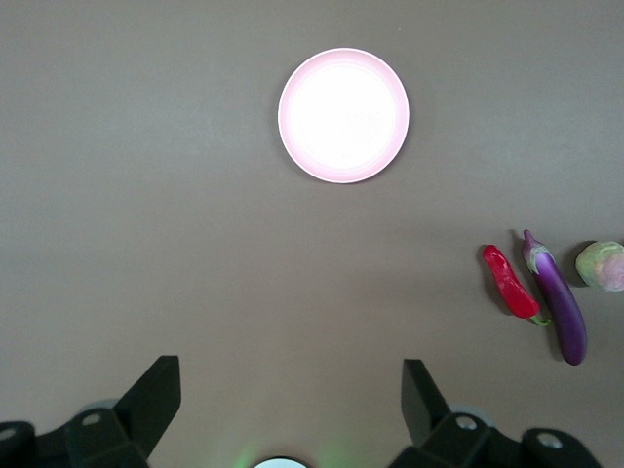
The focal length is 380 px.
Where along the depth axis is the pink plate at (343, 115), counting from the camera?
586 mm.

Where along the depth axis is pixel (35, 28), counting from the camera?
587 mm.

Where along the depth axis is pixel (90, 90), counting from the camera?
601 mm.

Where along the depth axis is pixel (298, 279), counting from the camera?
644 mm.

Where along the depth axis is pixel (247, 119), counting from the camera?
601 mm.

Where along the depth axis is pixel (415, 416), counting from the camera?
129 mm.

